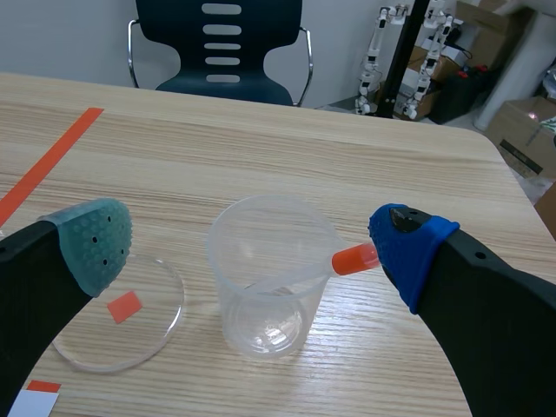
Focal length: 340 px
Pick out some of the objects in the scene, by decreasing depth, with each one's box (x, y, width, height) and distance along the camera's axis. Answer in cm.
1. cardboard box: [374, 70, 66, 51]; 190.4 cm
2. cardboard box: [407, 46, 54, 37]; 188.2 cm
3. cardboard box: [455, 0, 79, 70]; 183.2 cm
4. cardboard box: [485, 97, 71, 81]; 169.3 cm
5. dark blue chair: [128, 0, 185, 107]; 105.3 cm
6. clear petri dish: [53, 254, 132, 119]; 24.4 cm
7. clear plastic cup: [207, 195, 139, 163]; 23.0 cm

